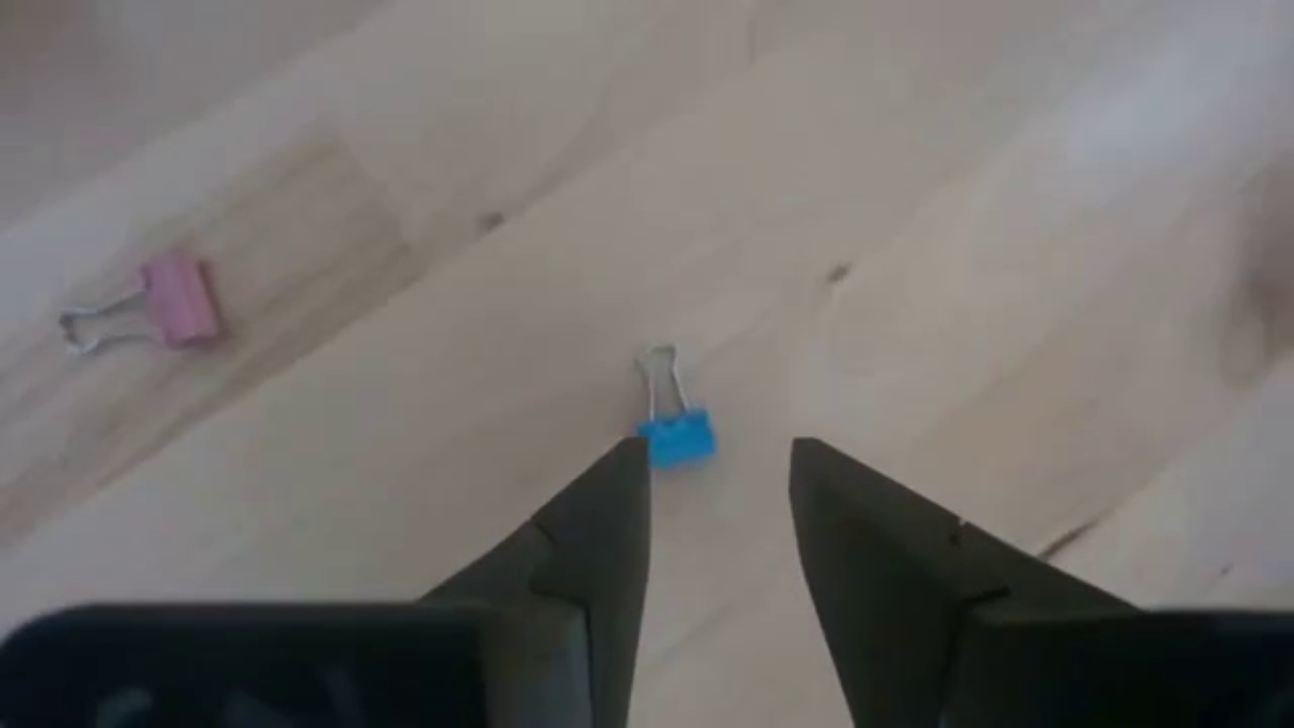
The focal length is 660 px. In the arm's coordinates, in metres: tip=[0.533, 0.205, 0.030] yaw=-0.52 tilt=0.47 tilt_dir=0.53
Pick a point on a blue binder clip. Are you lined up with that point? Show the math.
Blue binder clip: pixel (680, 435)
Where the gripper would land: (668, 461)
Offset right in the picture ≈ 0.003 m
Offset up in the picture ≈ 0.005 m
Picture right, in the arm's axes = (cos(yaw), sin(yaw)) = (cos(-0.52), sin(-0.52)) = (0.868, -0.497)
Picture up, in the arm's axes = (-sin(yaw), cos(yaw)) = (0.497, 0.868)
Move = offset right × picture right + offset up × picture up = 0.003 × (0.868, -0.497) + 0.005 × (0.497, 0.868) = (0.005, 0.003) m
Goal = tip + move = (0.533, 0.205) + (0.005, 0.003) = (0.538, 0.208) m
Distance to move = √(0.005² + 0.003²) = 0.006 m
Lined up (within 0.02 m)? 0.006 < 0.02, so yes
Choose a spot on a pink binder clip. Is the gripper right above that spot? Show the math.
Pink binder clip: pixel (172, 294)
Where the gripper would land: (668, 461)
Offset right in the picture ≈ -0.089 m
Offset up in the picture ≈ 0.031 m
Picture right, in the arm's axes = (cos(yaw), sin(yaw)) = (cos(-0.52), sin(-0.52)) = (0.868, -0.497)
Picture up, in the arm's axes = (-sin(yaw), cos(yaw)) = (0.497, 0.868)
Move = offset right × picture right + offset up × picture up = -0.089 × (0.868, -0.497) + 0.031 × (0.497, 0.868) = (-0.062, 0.071) m
Goal = tip + move = (0.533, 0.205) + (-0.062, 0.071) = (0.471, 0.276) m
Distance to move = √((-0.062)² + 0.071²) = 0.094 m
Lined up (within 0.02 m)? 0.094 ≥ 0.02, so no
